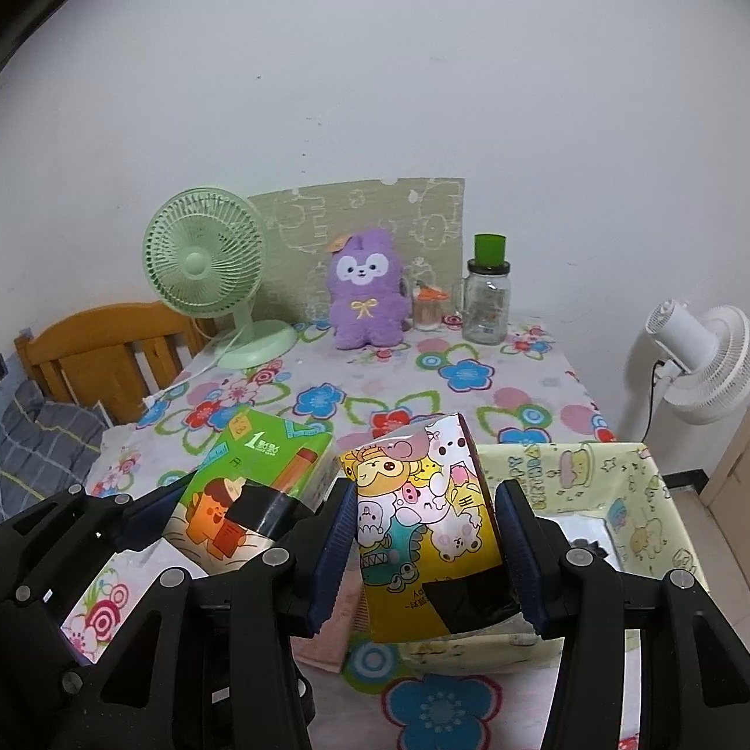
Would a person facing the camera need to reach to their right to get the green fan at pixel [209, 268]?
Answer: yes
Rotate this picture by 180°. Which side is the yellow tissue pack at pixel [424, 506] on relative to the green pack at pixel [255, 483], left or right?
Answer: left
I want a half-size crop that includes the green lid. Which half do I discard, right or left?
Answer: left
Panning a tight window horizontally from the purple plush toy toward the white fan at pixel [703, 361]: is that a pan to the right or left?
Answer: right
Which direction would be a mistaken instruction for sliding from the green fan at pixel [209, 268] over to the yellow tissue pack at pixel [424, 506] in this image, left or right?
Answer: left
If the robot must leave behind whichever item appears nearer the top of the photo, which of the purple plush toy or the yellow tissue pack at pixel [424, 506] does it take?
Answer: the yellow tissue pack
